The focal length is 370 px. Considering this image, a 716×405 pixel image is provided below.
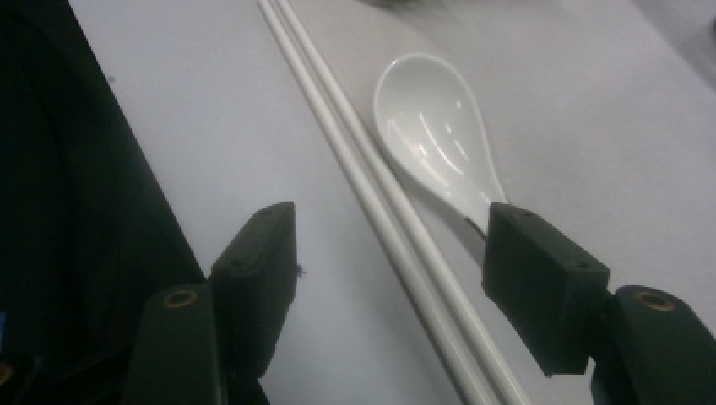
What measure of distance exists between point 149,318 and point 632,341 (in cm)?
7.8

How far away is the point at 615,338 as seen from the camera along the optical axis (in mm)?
61

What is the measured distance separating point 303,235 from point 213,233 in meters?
0.037

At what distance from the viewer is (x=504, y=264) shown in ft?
0.293

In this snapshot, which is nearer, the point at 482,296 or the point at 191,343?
the point at 191,343

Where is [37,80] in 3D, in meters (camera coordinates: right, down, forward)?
(-0.176, -0.068, 0.201)

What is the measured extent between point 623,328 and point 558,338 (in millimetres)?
13

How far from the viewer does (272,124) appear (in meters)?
0.161

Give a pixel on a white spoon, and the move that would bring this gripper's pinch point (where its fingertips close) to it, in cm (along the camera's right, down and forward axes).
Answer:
[434,127], offset (2.3, -3.7, 3.7)

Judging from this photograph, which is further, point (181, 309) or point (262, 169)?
point (262, 169)

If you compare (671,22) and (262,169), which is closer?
(262,169)

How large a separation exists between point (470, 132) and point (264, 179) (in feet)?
0.288

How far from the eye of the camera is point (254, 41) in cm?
17.0

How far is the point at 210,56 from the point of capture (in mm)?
168

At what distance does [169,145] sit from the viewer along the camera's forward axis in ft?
0.517

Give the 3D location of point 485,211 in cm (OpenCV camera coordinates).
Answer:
(4.9, 0.3, 14.2)

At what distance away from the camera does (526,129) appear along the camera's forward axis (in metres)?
0.164

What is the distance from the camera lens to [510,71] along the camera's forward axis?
170mm
